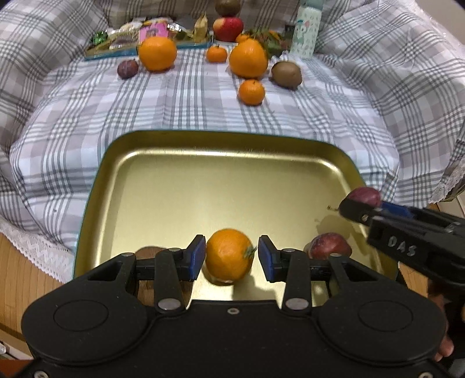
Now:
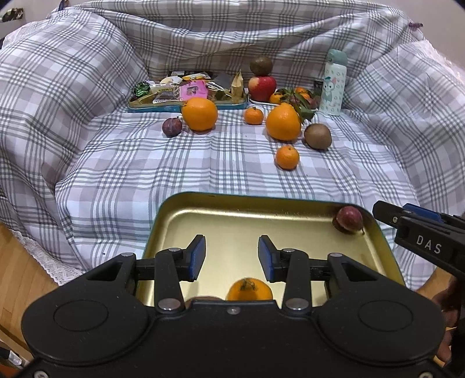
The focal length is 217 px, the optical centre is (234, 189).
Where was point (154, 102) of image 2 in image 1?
[111, 47]
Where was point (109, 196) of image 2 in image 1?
[59, 147]
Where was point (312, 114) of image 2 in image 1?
[281, 51]
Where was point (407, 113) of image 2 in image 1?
[386, 61]
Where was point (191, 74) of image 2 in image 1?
[153, 19]
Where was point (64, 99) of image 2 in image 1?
[18, 57]
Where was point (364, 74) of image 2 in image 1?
[340, 21]
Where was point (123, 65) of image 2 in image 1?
[81, 17]
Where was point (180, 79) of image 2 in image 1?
[140, 24]
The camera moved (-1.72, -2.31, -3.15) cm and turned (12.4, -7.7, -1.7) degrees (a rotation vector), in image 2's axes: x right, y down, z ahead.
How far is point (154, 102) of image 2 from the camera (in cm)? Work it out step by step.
Match in image 1: (111, 47)
Lens distortion: too large to triangulate
Estimated depth ≈ 44.5 cm
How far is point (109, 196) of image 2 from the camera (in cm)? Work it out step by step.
Match in image 1: (59, 147)
Lens distortion: too large to triangulate
Estimated depth ≈ 28.6 cm
